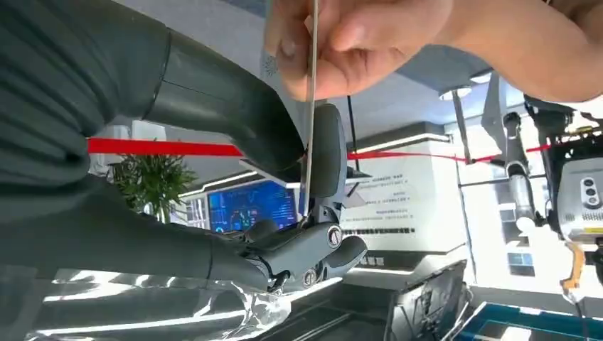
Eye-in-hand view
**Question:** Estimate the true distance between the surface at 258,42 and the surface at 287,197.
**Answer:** 538 centimeters

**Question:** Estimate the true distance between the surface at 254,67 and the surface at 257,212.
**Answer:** 539 centimeters

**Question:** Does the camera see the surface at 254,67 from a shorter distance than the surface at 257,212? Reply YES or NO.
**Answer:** YES

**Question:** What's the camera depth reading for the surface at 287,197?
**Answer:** 734 centimeters

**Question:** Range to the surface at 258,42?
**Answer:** 218 centimeters

